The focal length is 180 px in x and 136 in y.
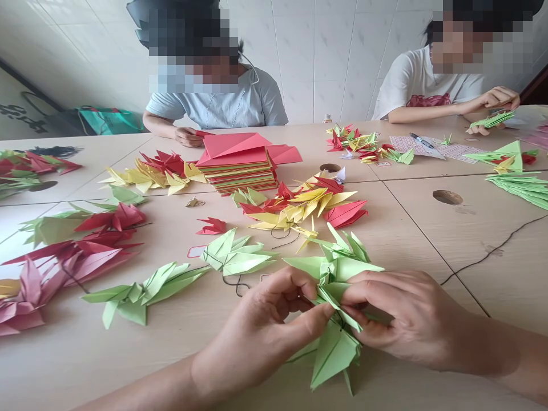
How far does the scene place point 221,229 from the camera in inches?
12.67

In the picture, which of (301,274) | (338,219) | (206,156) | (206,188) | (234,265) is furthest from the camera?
(206,188)

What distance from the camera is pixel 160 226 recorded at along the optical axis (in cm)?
37.5

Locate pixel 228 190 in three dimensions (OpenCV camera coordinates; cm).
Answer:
(-9.6, -4.3, 41.8)

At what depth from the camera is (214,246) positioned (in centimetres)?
28.0

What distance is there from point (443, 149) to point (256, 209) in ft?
1.939

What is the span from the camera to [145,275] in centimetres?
29.3

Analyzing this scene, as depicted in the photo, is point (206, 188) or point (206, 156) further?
point (206, 188)

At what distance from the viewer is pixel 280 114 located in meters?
0.772

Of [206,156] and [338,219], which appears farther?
[206,156]

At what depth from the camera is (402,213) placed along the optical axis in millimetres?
295

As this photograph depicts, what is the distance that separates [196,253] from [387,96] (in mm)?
956

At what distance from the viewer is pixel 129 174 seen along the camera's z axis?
1.612 ft

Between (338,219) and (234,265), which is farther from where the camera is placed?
(338,219)

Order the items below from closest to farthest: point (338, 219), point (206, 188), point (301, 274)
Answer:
point (301, 274) → point (338, 219) → point (206, 188)

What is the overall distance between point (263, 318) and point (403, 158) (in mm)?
514

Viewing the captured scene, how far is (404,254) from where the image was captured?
9.21 inches

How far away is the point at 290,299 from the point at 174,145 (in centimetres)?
85.9

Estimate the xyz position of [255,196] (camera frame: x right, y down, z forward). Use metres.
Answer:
(-0.035, -0.022, 0.370)

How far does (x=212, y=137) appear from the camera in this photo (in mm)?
434

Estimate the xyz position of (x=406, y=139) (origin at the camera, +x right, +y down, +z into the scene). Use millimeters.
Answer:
(429, -284, 523)

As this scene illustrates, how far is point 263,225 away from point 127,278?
8.24 inches

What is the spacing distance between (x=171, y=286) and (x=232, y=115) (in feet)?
2.541
